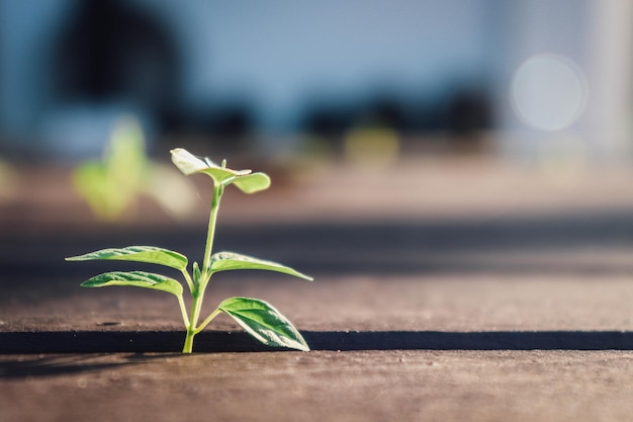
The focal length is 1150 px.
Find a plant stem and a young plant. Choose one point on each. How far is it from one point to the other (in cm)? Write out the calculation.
Plant stem: pixel (204, 275), depth: about 40.3 cm
Young plant: pixel (211, 265), depth: about 39.9 cm
Offset across the image: about 0.5 cm
Depth offset = 40.3 - 39.9 = 0.4 cm
Distance = sqrt(offset across the image^2 + depth offset^2) = sqrt(0.5^2 + 0.4^2) = 0.6 cm
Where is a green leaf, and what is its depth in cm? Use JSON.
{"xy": [138, 256], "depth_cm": 38.3}
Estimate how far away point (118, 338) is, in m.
0.418
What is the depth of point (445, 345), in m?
0.421
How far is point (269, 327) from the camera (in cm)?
39.3
